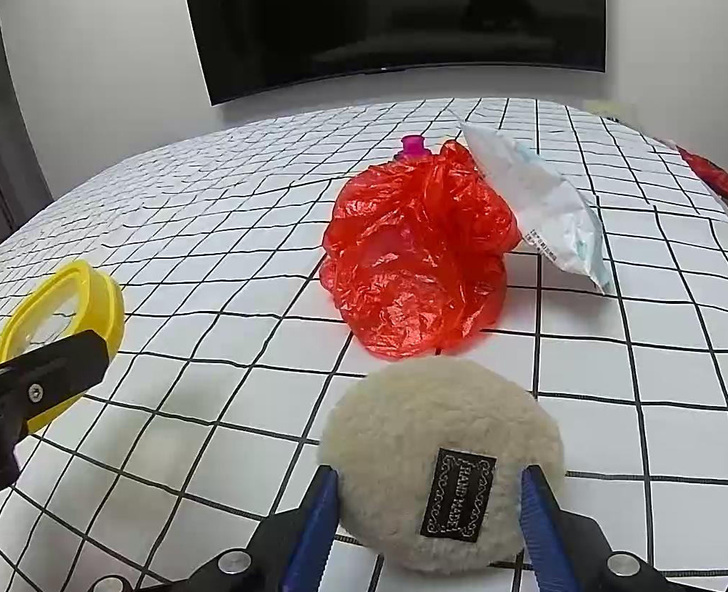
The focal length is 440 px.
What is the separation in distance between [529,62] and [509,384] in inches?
55.08

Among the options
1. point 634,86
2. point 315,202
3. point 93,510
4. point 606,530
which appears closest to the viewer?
point 606,530

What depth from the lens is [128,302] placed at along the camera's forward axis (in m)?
0.323

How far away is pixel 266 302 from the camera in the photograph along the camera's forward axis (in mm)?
271

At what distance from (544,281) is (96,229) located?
0.565 meters

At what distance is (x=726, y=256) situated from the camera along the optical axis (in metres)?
0.233

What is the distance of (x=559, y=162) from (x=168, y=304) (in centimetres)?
36.7

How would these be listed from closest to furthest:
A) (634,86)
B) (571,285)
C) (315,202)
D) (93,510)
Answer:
(93,510), (571,285), (315,202), (634,86)

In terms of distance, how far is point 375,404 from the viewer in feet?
0.402

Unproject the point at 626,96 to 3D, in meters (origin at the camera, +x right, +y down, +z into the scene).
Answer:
(0.816, -0.706, 1.160)

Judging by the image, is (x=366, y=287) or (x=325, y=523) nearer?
(x=325, y=523)

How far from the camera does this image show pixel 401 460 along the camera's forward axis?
0.110m

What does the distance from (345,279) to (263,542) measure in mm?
157

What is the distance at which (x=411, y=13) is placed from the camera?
120.5 centimetres

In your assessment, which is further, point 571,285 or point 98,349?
point 571,285

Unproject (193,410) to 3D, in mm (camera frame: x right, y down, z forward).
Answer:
(-89, 54, 208)

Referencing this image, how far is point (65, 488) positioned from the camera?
0.594 ft

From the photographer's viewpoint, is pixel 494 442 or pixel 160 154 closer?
pixel 494 442

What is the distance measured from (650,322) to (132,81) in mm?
2191

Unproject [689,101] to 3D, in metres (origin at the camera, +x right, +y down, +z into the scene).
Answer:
(1.016, -0.715, 1.064)

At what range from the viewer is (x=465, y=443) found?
108 mm

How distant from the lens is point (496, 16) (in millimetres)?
1130

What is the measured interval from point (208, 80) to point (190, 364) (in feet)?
5.469
